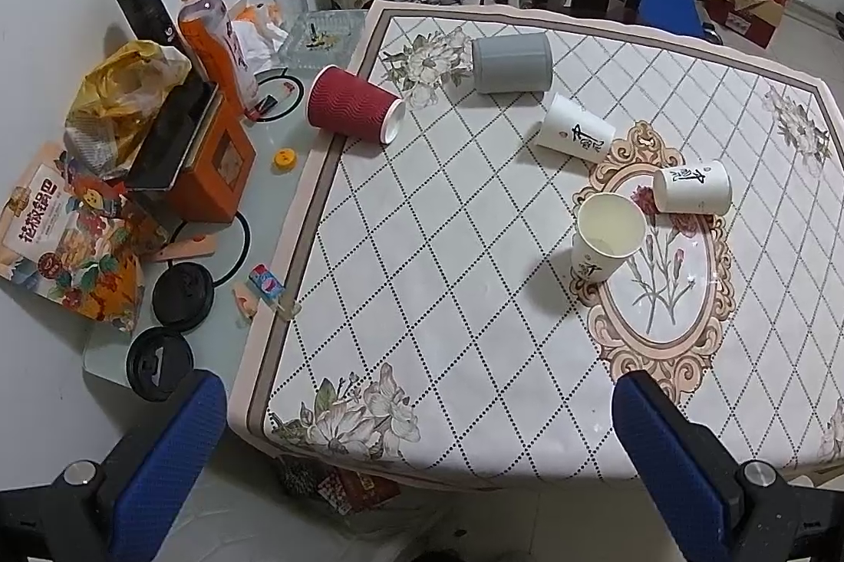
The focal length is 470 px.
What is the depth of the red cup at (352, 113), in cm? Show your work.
True size ~ 7.4 cm
Edges: (344, 134), (365, 80)
Size in the image = sqrt((365 - 344)**2 + (134 - 80)**2) = 58 px
Distance = focal length * true size / size in the image = 470 * 7.4 / 58 = 60.0 cm
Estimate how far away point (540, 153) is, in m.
0.594
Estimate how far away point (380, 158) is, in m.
0.609
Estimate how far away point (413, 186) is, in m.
0.583
